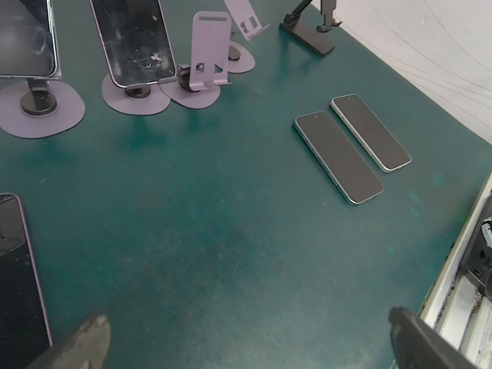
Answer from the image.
If the left and right halves of the photo were swapped, would the round-based purple stand at (146, 106) end up in the right half?
Answer:
yes
Suppose a fan blew on the round-based purple stand at (146, 106) from the side that faces the centre of the picture. Which way would it get pushed, left or right?
Answer:
left
